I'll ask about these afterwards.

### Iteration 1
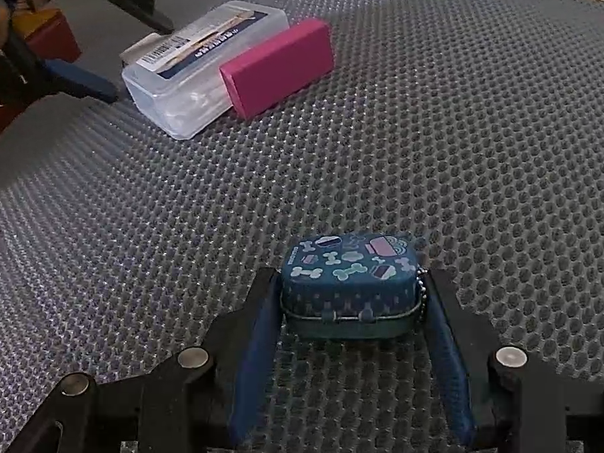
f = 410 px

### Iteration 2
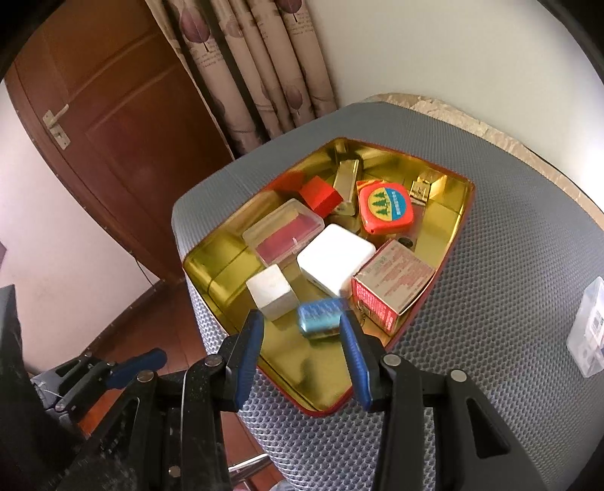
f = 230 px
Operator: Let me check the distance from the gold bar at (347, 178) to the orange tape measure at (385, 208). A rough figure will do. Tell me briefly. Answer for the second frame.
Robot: 78 mm
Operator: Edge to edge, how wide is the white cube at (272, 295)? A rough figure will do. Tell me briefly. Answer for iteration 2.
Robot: Best guess: 30 mm.
